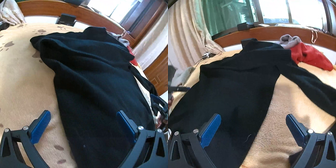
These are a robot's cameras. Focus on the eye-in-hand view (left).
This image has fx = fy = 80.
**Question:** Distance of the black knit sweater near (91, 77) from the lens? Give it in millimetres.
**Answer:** It's roughly 178mm from the lens.

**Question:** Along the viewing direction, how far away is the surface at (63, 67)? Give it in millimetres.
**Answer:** Approximately 148mm.

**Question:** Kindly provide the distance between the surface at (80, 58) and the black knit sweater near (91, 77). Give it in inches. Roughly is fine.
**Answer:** Straight line: 2in.

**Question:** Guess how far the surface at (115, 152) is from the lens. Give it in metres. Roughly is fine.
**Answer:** 0.10m or so.

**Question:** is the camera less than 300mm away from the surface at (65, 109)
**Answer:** Yes

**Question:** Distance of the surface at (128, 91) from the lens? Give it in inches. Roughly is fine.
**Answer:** It's about 9in away.

